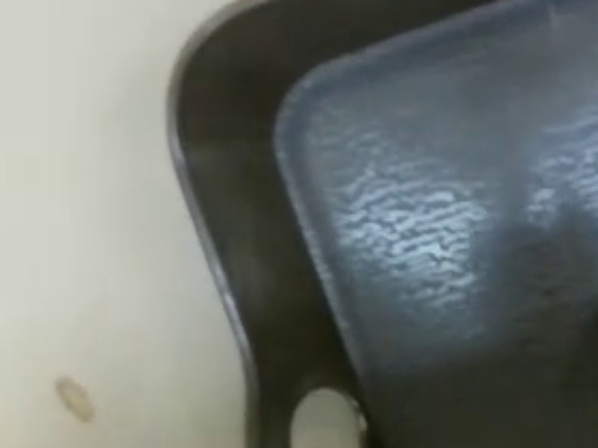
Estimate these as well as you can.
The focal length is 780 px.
Question: How far is the spot at pixel 457,106 from me, looking through this camera?
Answer: 7.8 in

Question: Range to the spot at pixel 341,427?
Answer: 8.3 in

Question: Give me the range from the camera to the spot at pixel 566,116.
Answer: 7.6 in

Question: Let me know the depth of the spot at pixel 5,243.
Answer: 8.5 in

Question: Kindly provide the distance between the spot at pixel 579,196 and the spot at pixel 193,273.
Answer: 4.2 in

Question: Find the real distance, not the image one, between the spot at pixel 341,427 and the spot at pixel 566,116.
Answer: 4.1 in

Question: Please estimate how far the spot at pixel 457,106 lies from the spot at pixel 5,243.
Answer: 5.2 in

Question: What's the camera depth reading for the spot at pixel 193,273?
Answer: 8.3 in

